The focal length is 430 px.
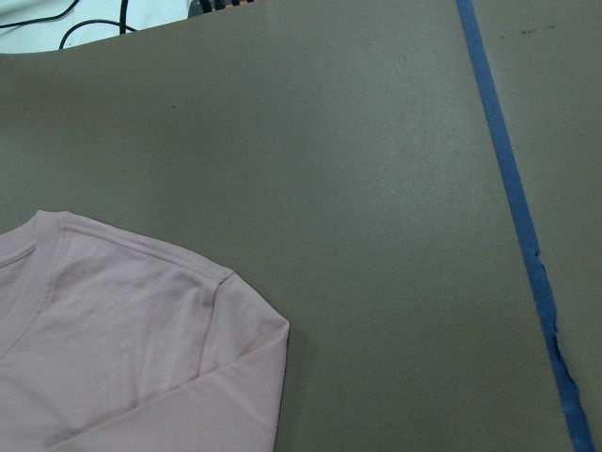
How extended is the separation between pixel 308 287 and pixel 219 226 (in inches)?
2.86

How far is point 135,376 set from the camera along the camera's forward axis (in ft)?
0.870

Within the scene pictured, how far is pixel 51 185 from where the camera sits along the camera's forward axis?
12.62 inches

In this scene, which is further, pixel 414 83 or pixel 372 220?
pixel 414 83

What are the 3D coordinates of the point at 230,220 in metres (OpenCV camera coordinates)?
(-0.047, -0.002, 0.288)

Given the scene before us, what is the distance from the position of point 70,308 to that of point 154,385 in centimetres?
8.1

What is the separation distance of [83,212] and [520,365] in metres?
0.296

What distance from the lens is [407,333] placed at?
9.76 inches

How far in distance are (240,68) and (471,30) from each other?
6.48 inches

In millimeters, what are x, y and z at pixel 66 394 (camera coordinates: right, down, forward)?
(-147, 105, 269)

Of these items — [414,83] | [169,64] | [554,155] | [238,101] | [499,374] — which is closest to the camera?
[499,374]

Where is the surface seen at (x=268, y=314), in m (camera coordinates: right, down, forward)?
(-0.020, 0.054, 0.262)

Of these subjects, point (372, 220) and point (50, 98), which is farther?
point (50, 98)

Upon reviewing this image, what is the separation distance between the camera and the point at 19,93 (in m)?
0.352

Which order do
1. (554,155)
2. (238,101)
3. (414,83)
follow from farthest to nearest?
(238,101), (414,83), (554,155)

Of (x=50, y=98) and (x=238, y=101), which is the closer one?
(x=238, y=101)

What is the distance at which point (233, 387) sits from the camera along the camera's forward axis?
0.251 m

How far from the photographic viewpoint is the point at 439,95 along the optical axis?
288 mm

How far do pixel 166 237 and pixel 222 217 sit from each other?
40mm

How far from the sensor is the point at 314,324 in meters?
0.258

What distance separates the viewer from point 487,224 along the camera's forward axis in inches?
10.16

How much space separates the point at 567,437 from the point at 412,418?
3.03 inches

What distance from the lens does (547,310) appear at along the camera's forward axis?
239 mm
